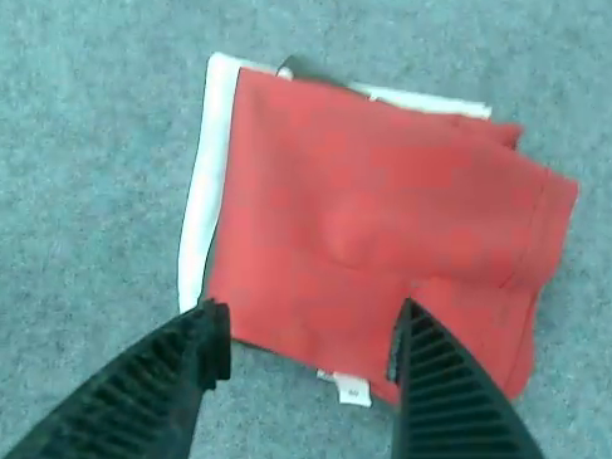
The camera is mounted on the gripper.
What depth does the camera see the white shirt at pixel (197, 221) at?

Its depth is about 30.0 cm.

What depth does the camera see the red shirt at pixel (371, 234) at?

Its depth is about 28.0 cm.

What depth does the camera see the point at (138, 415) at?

Its depth is about 9.4 cm.

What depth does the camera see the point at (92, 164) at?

Its depth is about 30.1 cm.

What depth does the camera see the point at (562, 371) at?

Its depth is about 36.1 cm.

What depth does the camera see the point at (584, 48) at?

Its depth is about 38.4 cm.

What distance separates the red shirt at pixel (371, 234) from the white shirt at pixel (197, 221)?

Best guess: 9.2 cm.

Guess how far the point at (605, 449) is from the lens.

Approximately 36.2 cm.

